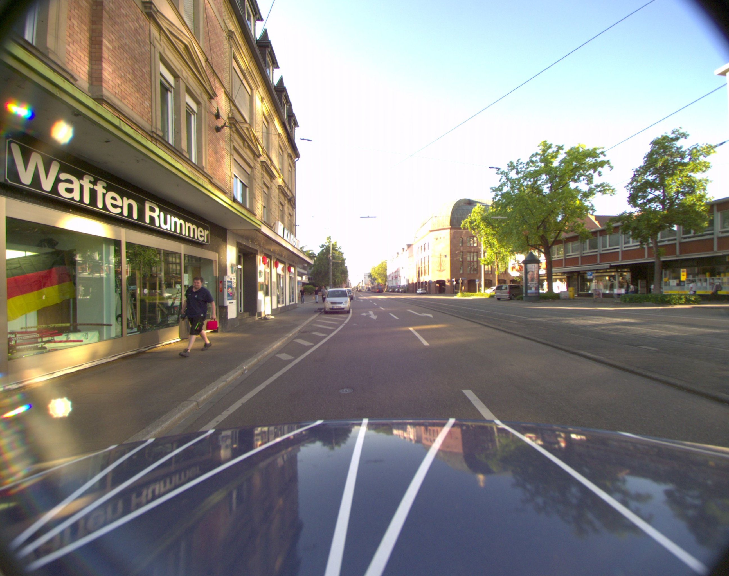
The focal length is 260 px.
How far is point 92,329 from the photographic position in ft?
16.2

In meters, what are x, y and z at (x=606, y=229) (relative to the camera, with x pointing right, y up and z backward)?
(22.23, 5.65, -23.64)

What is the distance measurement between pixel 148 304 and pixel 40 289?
450 centimetres

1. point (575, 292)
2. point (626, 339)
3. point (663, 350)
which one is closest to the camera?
point (663, 350)

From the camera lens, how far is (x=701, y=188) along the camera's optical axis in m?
17.9

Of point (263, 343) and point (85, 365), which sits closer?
point (85, 365)

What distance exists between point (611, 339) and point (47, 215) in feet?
40.5

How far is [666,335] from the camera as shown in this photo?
25.1 feet

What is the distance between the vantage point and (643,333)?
808cm

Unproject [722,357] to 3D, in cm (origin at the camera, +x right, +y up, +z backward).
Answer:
(753, -140, -540)

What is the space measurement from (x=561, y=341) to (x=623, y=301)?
21.7 metres

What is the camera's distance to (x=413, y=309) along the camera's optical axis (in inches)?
719

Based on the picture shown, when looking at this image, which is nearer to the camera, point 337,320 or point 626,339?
point 626,339

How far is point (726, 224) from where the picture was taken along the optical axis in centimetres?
1979

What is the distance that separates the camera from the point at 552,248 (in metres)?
35.7

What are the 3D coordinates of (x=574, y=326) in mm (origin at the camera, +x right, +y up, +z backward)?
(7804, -1322, -9581)

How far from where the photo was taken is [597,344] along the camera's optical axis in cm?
671

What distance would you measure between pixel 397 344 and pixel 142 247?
6.60 m

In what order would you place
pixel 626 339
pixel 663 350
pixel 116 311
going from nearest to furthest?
1. pixel 116 311
2. pixel 663 350
3. pixel 626 339

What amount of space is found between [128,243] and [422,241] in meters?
73.8

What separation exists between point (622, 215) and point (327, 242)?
174 feet

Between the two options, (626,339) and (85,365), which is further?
(626,339)

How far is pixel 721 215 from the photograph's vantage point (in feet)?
66.0
